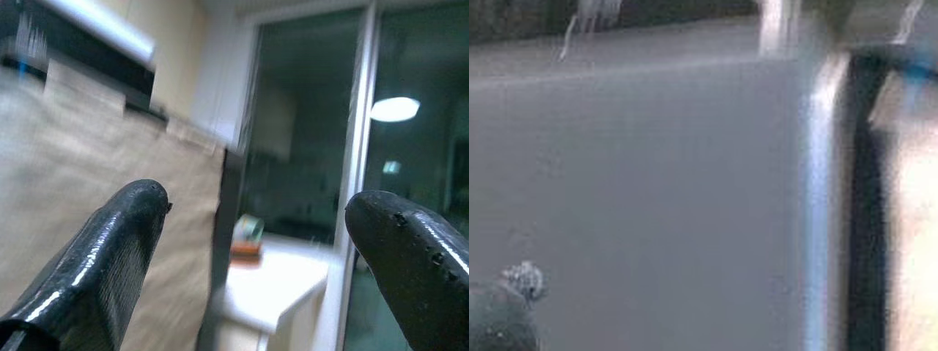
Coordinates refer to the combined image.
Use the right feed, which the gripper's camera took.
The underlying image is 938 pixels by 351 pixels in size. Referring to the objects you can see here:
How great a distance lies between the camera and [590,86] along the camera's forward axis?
0.862 feet

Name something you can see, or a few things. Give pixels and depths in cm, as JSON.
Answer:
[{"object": "door", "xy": [659, 348], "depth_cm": 23.9}]

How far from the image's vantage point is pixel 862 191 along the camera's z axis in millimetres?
229

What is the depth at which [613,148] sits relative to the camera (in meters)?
0.26

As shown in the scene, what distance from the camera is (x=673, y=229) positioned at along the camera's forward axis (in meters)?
0.24

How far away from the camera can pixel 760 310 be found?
0.743ft

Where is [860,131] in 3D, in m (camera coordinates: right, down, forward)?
(0.050, -0.013, 0.231)

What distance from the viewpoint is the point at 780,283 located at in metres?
0.23

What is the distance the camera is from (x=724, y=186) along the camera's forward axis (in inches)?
9.30

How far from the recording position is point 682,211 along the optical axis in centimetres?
24.1
